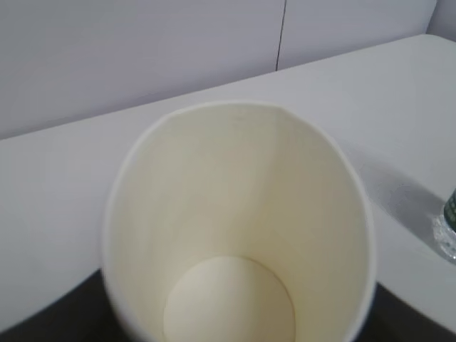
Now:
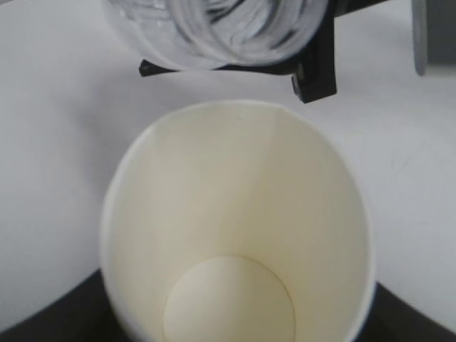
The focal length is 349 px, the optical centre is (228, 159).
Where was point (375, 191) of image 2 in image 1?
out of view
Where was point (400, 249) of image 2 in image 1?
out of view
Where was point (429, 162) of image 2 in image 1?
out of view
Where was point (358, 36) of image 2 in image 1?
out of view
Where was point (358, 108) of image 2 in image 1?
out of view
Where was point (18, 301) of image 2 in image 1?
out of view
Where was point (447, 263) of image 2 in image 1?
out of view
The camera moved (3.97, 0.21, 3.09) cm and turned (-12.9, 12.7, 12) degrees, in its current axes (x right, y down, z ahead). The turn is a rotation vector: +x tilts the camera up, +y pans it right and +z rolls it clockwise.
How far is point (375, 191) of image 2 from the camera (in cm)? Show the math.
In image 1: out of view, so can't triangulate
Estimated depth ≈ 24.7 cm
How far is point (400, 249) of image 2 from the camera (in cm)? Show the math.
In image 1: out of view, so can't triangulate
Estimated depth ≈ 22.1 cm
